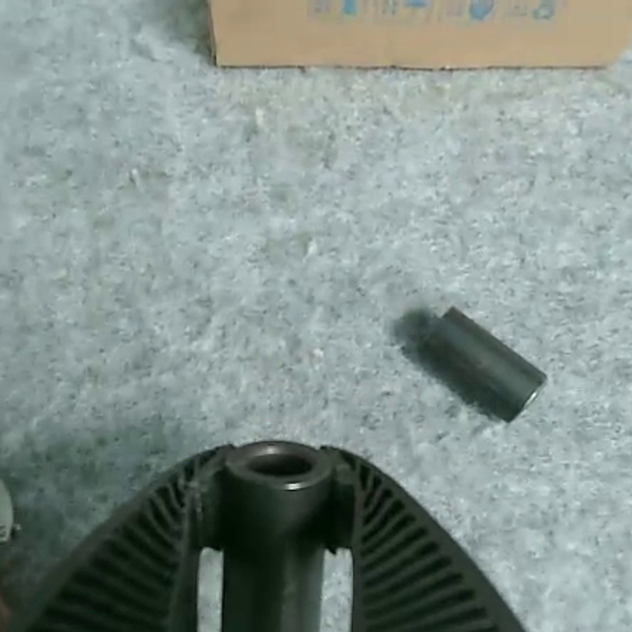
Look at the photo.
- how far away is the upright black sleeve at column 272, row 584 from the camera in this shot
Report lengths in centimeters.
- From the lens, the upright black sleeve at column 272, row 584 is about 11.4 centimeters away.
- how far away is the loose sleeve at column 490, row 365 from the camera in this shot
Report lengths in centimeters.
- From the lens, the loose sleeve at column 490, row 365 is about 17.9 centimeters away.
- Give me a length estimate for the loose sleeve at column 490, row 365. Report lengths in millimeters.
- In the real world, the longest dimension of the loose sleeve at column 490, row 365 is about 35 millimeters.
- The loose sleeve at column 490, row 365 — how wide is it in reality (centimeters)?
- Edge to edge, the loose sleeve at column 490, row 365 spans 2.0 centimeters.
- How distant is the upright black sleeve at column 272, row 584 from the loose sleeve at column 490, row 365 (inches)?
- The upright black sleeve at column 272, row 584 lies at a distance from the loose sleeve at column 490, row 365 of about 3.7 inches.
